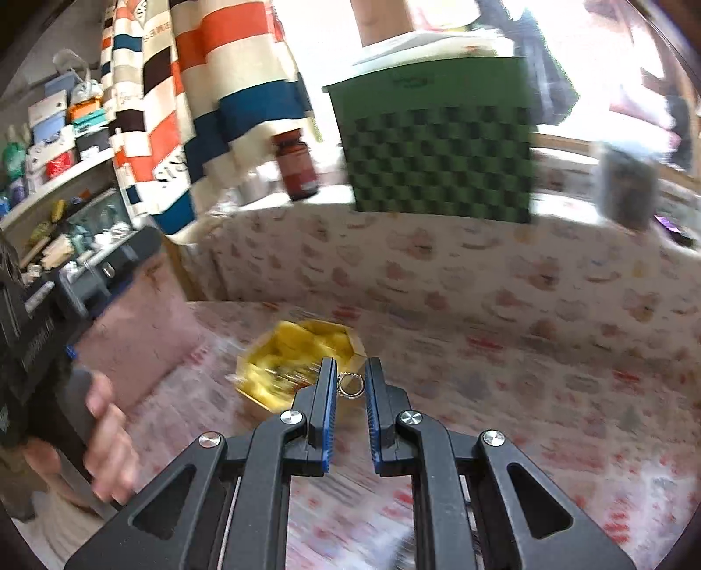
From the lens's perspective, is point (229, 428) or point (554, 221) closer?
point (554, 221)

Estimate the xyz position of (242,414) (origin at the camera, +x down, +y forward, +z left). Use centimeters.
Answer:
(12.1, 24.1, 11.0)

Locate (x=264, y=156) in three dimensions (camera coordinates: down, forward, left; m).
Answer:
(-0.196, 0.329, 0.120)

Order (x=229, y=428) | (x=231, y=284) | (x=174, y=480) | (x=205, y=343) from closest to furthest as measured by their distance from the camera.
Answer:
(x=174, y=480)
(x=229, y=428)
(x=205, y=343)
(x=231, y=284)

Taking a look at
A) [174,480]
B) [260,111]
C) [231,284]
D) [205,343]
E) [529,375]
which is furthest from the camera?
[231,284]

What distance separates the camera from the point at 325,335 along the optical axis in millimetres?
285

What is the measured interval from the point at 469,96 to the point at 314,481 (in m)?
0.31

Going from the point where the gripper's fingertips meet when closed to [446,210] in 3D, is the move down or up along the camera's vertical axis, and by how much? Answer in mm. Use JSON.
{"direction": "up", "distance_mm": 109}

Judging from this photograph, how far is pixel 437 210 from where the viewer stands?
0.21 metres

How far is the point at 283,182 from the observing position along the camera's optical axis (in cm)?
35.0

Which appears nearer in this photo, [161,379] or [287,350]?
[287,350]

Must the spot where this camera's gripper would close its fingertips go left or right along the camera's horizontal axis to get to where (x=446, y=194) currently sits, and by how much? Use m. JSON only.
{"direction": "right", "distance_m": 0.078}

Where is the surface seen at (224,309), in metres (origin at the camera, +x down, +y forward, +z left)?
(0.025, 0.460, 0.233)

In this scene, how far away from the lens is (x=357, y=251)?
0.32 meters

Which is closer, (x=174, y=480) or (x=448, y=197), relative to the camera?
(x=174, y=480)

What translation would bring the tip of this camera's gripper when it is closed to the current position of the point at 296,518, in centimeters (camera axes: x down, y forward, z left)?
(13.1, 1.9, 4.1)

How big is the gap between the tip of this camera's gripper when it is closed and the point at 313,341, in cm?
16.8

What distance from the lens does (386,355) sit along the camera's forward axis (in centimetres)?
27.7

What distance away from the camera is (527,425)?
0.17m

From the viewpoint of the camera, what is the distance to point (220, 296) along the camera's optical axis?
1.988 feet

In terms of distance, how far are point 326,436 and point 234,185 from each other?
1.175ft

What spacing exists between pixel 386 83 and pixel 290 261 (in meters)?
0.30

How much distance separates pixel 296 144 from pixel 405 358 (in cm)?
30.7

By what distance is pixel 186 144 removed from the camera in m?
0.29

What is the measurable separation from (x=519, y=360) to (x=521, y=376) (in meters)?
0.02

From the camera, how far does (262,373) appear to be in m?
0.25

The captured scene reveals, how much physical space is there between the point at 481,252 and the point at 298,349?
0.709 ft
